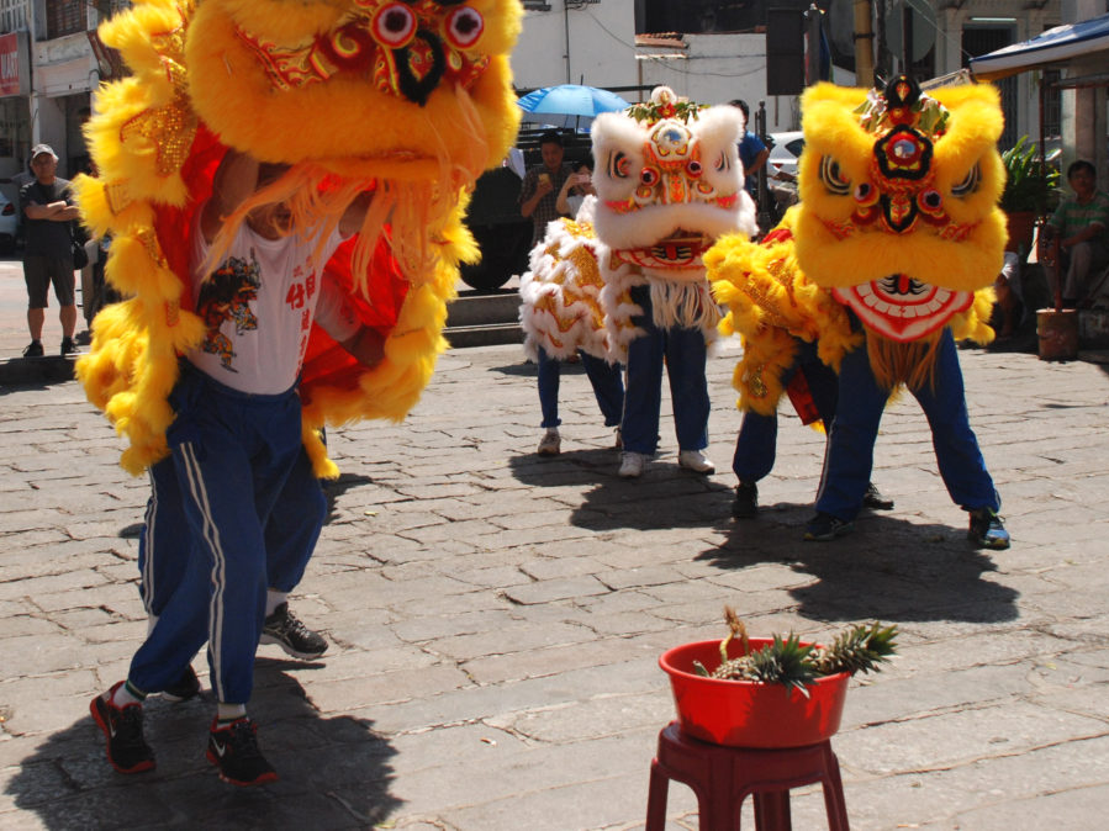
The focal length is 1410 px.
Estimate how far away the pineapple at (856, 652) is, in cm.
246.2
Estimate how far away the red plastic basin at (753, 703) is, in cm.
237.7
